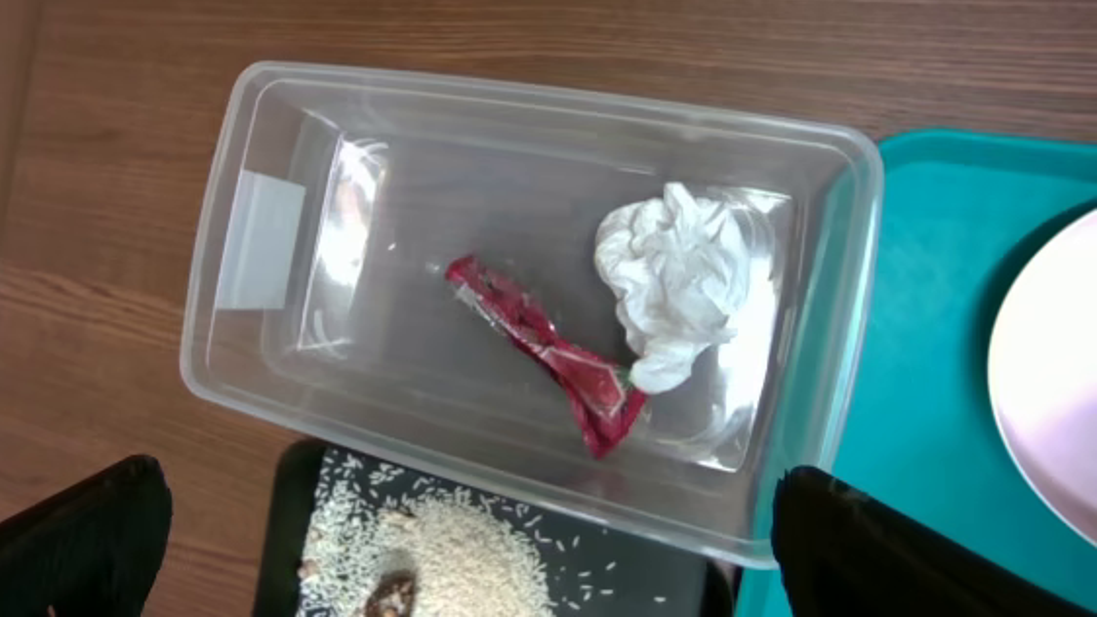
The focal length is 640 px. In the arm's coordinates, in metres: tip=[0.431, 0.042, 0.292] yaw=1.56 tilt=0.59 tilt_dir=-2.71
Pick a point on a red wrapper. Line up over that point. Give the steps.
Red wrapper: at (592, 379)
Where the gripper would land: (604, 362)
Error right in the picture ≈ -0.007 m
Error up in the picture ≈ -0.009 m
Picture right, in the arm's axes = (cos(yaw), sin(yaw)) = (cos(1.56), sin(1.56)) = (0.011, 1.000)
Picture up, in the arm's axes = (-sin(yaw), cos(yaw)) = (-1.000, 0.011)
Move = error right · picture right + error up · picture up = -0.007 · (0.011, 1.000) + (-0.009) · (-1.000, 0.011) = (0.009, -0.007) m
Goal = tip + move = (0.431, 0.042) + (0.009, -0.007) = (0.440, 0.035) m
Distance to move = √(0.009² + (-0.007)²) = 0.011 m
Already lined up (within 0.02 m)? 0.011 < 0.02, so yes
